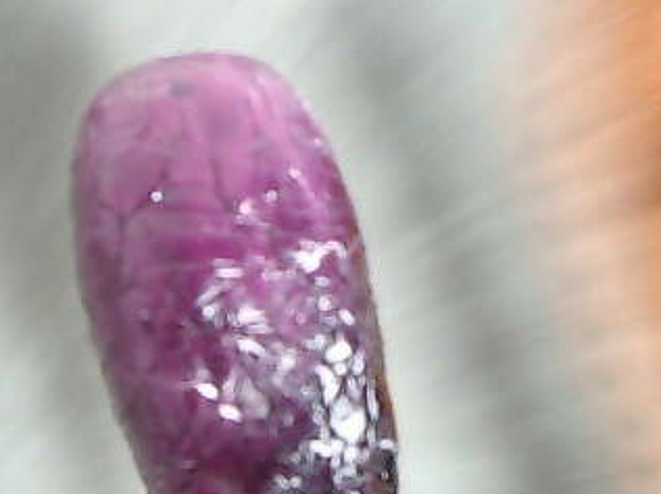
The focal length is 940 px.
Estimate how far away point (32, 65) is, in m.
0.335
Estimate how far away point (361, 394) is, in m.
0.107
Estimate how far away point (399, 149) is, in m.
0.333
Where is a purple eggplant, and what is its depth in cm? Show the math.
Position in the image: (226, 288)
Opposite edges: (142, 476), (392, 429)
Apparent span = √((392 - 142)² + (476 - 429)²) = 254 px
Real span ≈ 2.9 cm
Distance = focal length · real span / apparent span = 940 · 2.9 / 254 = 10.7 cm
